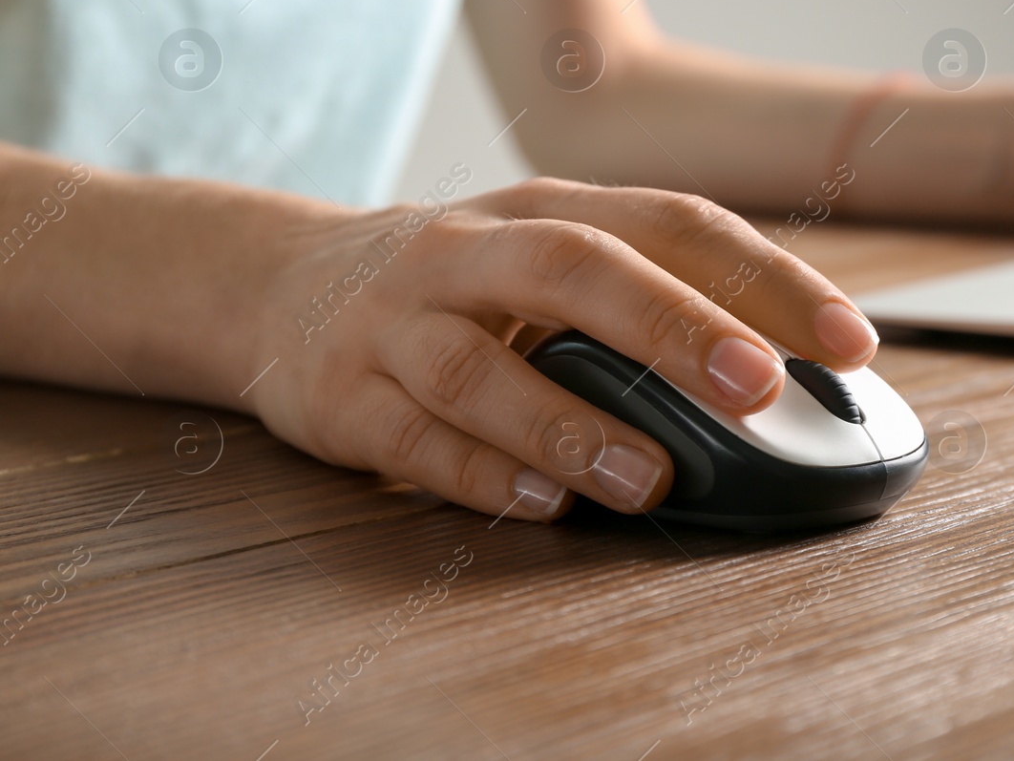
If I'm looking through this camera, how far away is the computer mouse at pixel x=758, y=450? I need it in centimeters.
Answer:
42.1
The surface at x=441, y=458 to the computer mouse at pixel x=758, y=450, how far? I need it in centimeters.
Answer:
7.6
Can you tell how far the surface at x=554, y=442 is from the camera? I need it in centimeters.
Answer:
43.5
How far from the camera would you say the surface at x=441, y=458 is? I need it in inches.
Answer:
17.6
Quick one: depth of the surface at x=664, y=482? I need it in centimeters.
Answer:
43.0
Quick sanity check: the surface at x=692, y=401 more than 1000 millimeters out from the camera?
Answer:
No.
